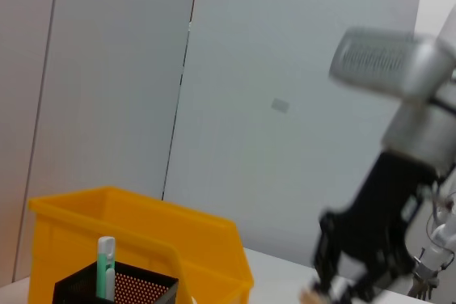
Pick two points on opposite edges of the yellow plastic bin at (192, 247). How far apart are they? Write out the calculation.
True size ≈ 22.3 cm
Opposite edges: (33, 245), (242, 245)
Apparent size = 242 - 33 = 209 px
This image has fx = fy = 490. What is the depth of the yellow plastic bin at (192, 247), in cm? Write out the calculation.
Depth = focal length × true size / apparent size = 490 × 22.3 / 209 = 52.3 cm
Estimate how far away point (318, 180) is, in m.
0.86
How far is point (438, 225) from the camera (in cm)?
179.1
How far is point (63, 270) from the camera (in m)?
0.50
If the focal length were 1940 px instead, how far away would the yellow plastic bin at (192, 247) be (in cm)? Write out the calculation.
Depth = focal length × true size / apparent size = 1940 × 22.3 / 209 = 207.0 cm
